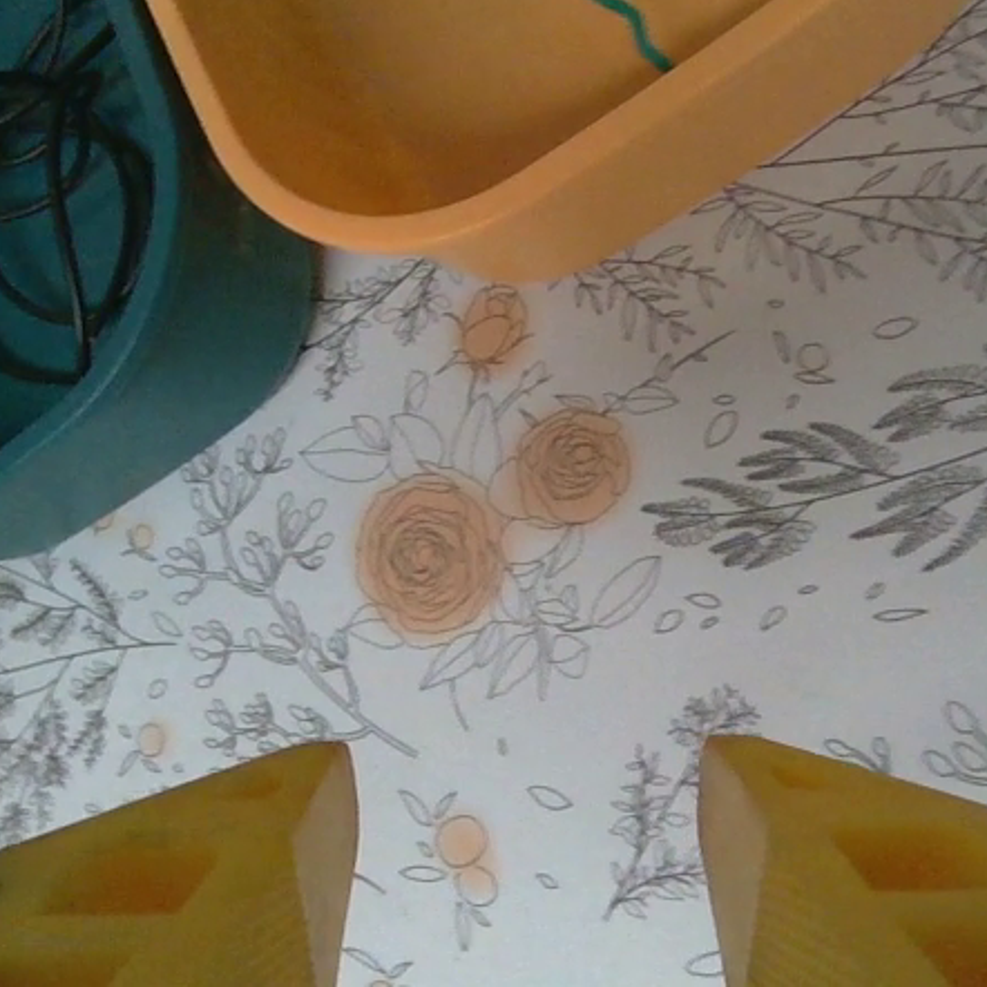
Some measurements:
How far do the fingertips need to slide left or right to match up with the teal bin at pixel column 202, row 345? 6.8 cm left
How far do the fingertips need to slide left or right to match up with the orange plastic tray at pixel column 405, row 92? 2.8 cm left
In the approach direction, what's the distance between the fingertips and the teal bin? 11.0 cm
How far forward of the tool tip is the orange plastic tray at pixel column 405, row 92, along the tool axis? 16.9 cm
